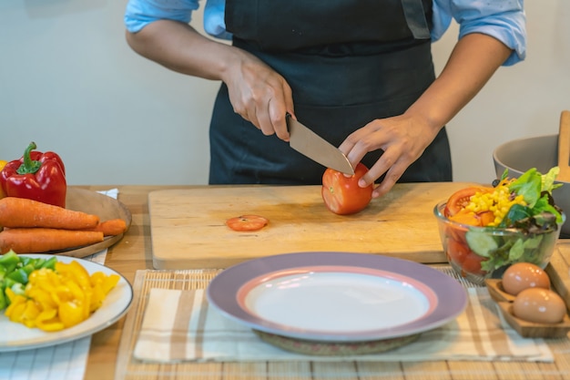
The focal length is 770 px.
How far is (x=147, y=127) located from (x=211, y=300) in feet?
5.16

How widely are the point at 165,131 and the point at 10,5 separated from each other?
1.93ft

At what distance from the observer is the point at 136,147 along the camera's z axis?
2461 millimetres

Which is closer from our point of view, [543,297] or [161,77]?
[543,297]

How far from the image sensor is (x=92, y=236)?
4.16ft

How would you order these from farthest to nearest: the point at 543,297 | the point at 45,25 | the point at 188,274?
the point at 45,25
the point at 188,274
the point at 543,297

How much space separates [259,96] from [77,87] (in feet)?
3.51

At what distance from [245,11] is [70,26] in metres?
0.91

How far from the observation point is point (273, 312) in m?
0.98

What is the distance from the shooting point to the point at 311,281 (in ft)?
3.50

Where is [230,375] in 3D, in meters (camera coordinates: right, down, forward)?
(-0.06, 0.22, 0.90)

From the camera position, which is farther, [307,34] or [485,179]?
[485,179]

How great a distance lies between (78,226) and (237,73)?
1.60ft

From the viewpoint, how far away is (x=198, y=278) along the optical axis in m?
1.17

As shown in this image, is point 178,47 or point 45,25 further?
point 45,25

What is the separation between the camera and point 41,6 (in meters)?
2.30

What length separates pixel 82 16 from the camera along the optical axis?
2.33 metres

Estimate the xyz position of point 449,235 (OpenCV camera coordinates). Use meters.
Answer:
(0.24, 0.07, 1.13)

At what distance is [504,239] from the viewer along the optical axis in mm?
1066

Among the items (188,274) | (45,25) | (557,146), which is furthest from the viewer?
(45,25)

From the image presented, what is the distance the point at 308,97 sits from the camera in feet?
5.47

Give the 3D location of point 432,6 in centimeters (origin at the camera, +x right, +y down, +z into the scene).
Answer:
(32, -40, 169)

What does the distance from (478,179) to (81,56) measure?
1.35 meters
